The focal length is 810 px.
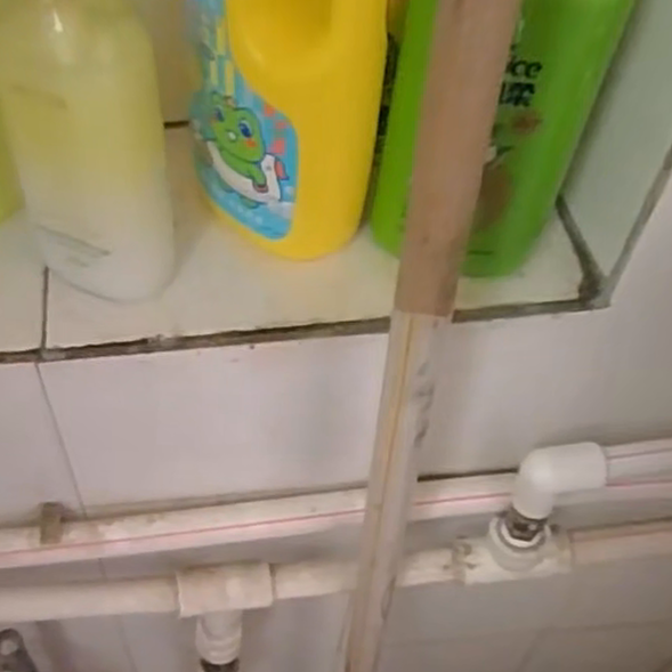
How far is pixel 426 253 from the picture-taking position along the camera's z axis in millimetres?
326

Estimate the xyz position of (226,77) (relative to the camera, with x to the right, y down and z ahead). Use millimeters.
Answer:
(-55, -124, 405)

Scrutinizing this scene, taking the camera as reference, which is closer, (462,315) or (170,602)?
(462,315)

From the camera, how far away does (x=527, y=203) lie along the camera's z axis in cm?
42.6

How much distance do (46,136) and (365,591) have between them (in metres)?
0.329

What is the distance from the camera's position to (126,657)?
28.35 inches

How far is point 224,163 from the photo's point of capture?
1.462 ft

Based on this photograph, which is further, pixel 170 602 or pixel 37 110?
pixel 170 602

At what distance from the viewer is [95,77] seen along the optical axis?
348 millimetres

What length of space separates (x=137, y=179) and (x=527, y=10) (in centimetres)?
17.9

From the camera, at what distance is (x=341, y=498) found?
0.525 m

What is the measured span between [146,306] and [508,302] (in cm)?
19.3

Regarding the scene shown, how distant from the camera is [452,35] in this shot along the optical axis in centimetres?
27.1

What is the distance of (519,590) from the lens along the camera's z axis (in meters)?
0.875

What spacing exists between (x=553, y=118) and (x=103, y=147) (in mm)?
200

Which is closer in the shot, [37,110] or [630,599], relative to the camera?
[37,110]

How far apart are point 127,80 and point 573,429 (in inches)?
13.76

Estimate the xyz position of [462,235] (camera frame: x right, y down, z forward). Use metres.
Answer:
(0.045, -0.036, 0.324)

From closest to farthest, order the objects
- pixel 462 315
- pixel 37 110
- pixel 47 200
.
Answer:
1. pixel 37 110
2. pixel 47 200
3. pixel 462 315

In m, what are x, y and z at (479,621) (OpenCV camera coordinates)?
(0.148, 0.304, 0.869)

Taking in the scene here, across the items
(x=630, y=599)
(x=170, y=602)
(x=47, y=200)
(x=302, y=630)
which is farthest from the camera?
(x=630, y=599)

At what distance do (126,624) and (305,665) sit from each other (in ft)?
0.591

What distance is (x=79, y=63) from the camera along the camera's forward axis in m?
0.343
